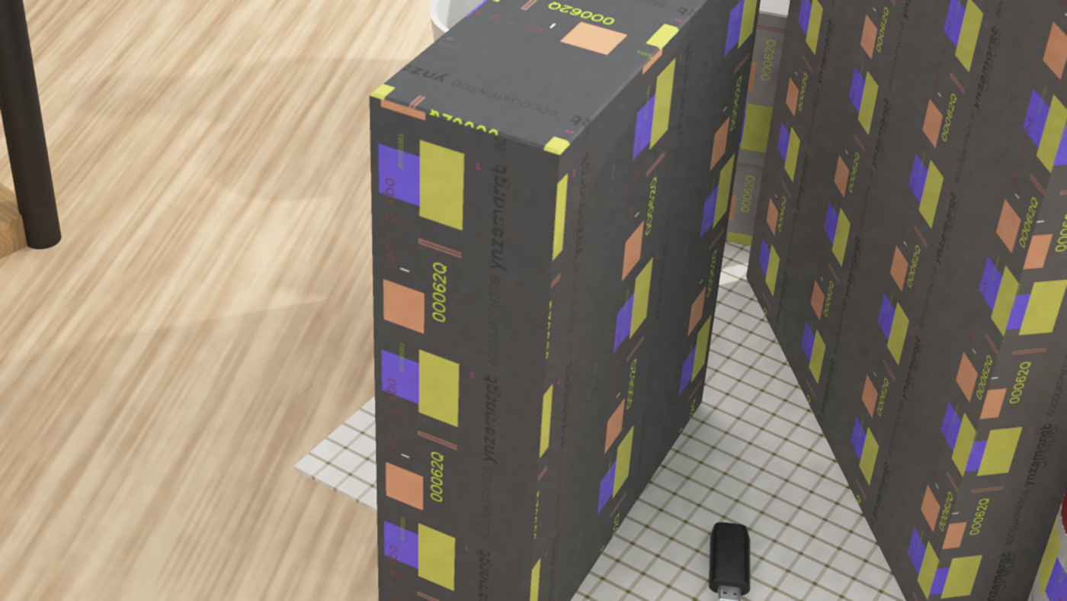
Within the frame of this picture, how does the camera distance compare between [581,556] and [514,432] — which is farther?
[581,556]

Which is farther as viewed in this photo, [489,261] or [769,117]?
[769,117]

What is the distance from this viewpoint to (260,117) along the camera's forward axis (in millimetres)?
841

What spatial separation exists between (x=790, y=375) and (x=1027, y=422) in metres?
0.175

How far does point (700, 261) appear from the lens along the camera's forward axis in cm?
59.7

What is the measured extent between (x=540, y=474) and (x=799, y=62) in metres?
0.238

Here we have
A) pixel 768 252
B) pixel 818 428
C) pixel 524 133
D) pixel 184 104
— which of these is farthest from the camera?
pixel 184 104

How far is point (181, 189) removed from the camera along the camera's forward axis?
30.87 inches

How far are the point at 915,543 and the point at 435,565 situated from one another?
0.173 m

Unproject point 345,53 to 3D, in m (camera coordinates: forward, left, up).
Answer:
(0.898, 0.105, 0.138)

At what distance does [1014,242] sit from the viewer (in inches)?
19.09

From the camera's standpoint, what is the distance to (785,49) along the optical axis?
667mm

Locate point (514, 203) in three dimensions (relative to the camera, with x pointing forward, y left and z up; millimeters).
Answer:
(444, 5, 27)

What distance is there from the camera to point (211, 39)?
904 millimetres

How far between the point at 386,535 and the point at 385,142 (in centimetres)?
15.9

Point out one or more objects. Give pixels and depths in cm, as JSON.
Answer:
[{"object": "plug", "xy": [729, 561], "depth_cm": 59.2}]

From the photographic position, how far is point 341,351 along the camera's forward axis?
0.691 meters

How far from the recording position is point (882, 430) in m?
0.598
